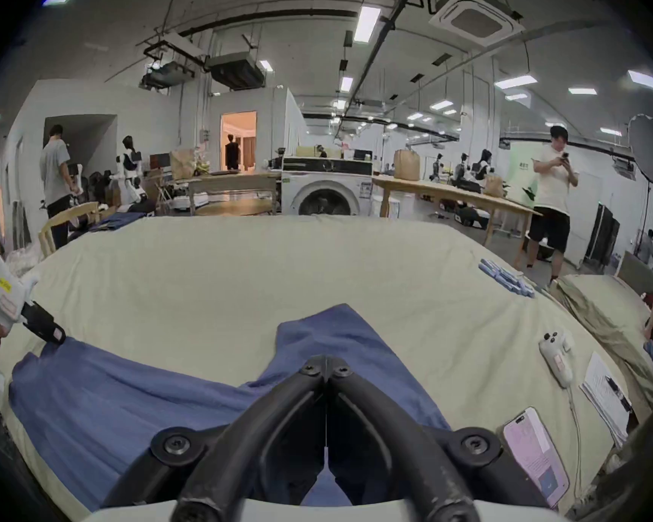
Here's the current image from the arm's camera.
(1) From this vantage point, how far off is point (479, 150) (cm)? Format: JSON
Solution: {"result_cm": 451.2}
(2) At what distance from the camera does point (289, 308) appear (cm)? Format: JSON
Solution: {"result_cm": 36.0}
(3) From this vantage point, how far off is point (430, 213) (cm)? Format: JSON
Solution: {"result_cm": 416.5}
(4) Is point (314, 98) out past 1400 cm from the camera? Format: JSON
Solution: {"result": false}
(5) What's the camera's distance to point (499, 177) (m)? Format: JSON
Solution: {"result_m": 1.695}
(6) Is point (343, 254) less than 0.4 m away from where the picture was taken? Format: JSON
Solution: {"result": false}
